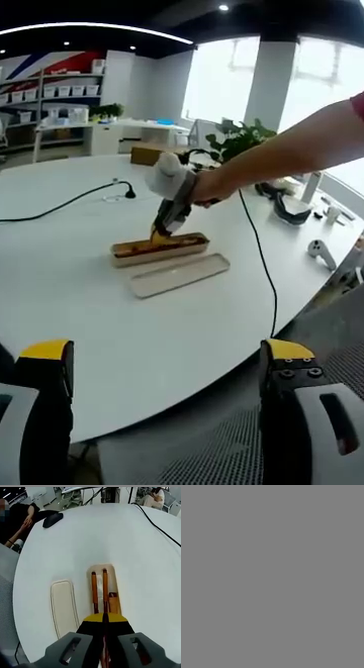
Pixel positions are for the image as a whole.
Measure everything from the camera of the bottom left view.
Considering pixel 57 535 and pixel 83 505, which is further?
pixel 83 505

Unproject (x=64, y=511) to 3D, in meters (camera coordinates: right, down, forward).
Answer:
(-0.145, -0.318, 0.310)

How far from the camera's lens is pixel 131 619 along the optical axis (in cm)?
13.1

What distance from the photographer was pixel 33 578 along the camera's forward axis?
0.638ft

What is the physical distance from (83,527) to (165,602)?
0.306m

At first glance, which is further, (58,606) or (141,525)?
(141,525)

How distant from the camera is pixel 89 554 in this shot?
0.192 meters

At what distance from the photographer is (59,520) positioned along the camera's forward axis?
0.916ft

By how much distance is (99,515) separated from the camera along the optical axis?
0.253m

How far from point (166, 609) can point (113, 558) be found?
175mm

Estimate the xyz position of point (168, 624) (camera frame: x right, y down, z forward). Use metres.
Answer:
(0.168, 0.111, 0.107)

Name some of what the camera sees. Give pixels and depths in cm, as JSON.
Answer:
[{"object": "utensil", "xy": [104, 590], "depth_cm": 15.1}, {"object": "case", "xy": [111, 571], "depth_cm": 15.6}]

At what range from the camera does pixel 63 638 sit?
0.055 meters

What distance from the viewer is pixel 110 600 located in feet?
0.464

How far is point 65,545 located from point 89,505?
28.5cm

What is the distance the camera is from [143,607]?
0.135 m

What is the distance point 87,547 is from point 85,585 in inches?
3.70

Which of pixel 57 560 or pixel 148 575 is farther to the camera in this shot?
pixel 57 560
